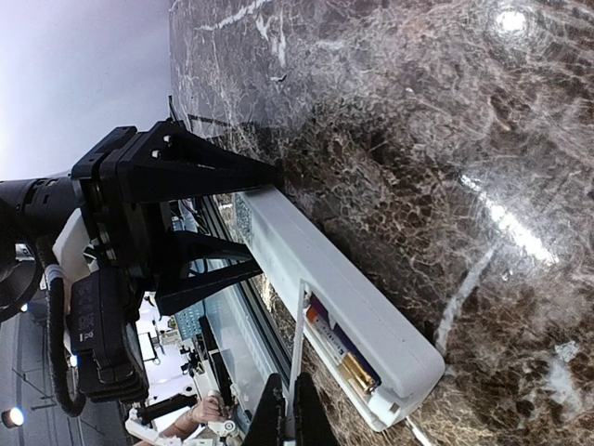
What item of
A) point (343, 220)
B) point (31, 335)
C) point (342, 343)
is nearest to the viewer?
point (342, 343)

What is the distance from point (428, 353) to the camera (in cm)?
8.5

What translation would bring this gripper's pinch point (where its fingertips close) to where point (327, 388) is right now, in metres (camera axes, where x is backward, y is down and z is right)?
(-0.084, 0.050, 0.024)

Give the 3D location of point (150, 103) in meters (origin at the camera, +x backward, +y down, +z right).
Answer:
(-0.597, -0.253, -0.290)

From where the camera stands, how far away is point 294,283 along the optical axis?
13.0cm

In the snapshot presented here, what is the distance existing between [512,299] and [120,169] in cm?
15.1

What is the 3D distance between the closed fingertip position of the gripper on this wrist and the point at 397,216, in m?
0.064

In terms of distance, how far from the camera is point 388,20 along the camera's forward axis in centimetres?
7.6

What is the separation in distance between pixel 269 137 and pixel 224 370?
72.5cm

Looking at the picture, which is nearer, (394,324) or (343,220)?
(394,324)

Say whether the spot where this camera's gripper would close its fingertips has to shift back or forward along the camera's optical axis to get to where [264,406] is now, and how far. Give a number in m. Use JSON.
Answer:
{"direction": "back", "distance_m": 0.022}

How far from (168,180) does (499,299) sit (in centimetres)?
13.6

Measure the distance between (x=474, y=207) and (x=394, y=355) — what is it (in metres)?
0.048

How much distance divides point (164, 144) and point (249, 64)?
7.1cm

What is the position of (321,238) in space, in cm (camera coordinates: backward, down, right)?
(-13.2, 0.6, 1.4)

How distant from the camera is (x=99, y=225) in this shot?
14.2 centimetres

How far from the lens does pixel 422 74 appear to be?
0.072 metres

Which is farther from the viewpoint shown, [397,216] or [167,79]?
[167,79]

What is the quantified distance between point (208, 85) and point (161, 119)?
0.416 m

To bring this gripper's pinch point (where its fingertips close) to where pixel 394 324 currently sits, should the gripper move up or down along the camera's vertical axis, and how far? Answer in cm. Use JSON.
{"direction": "up", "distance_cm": 2.0}

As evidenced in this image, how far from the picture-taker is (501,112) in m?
0.055

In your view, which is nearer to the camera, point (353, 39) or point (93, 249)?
point (353, 39)

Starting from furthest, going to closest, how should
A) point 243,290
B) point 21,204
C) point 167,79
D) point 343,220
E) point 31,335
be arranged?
1. point 31,335
2. point 167,79
3. point 243,290
4. point 21,204
5. point 343,220

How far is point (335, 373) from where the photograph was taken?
111 mm

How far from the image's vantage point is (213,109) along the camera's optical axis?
279 millimetres

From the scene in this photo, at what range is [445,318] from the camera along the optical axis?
84mm

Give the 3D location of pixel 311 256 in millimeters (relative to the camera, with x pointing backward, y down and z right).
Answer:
(-123, 13, 9)
